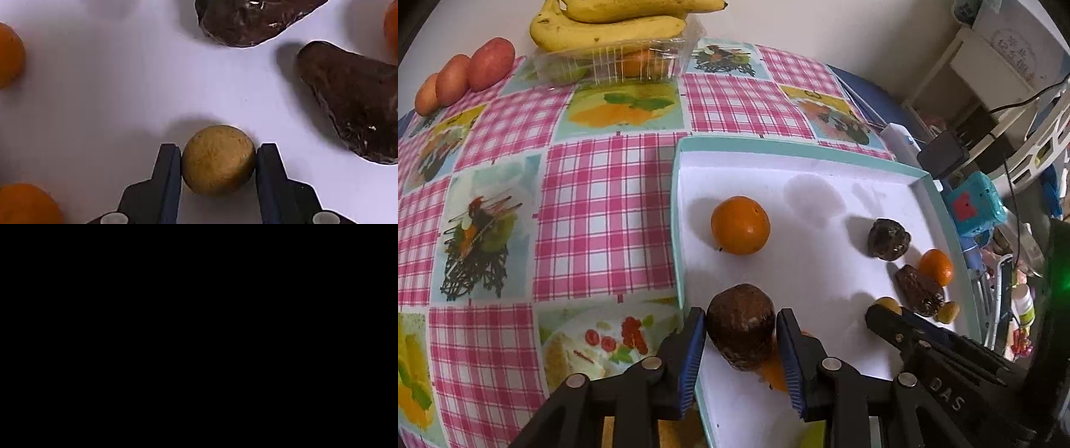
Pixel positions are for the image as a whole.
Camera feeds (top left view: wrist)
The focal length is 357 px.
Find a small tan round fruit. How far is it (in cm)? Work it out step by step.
Pixel: (217, 160)
Endpoints: (216, 196), (220, 124)
Apparent size = sqrt((220 - 216)**2 + (196 - 124)**2) = 72 px
Actual size ~ 2.4 cm
Distance from the camera = focal length * actual size / apparent size = 357 * 2.4 / 72 = 11.9 cm
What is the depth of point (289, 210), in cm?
8.5
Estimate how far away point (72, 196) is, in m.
0.139
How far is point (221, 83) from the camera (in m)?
0.145
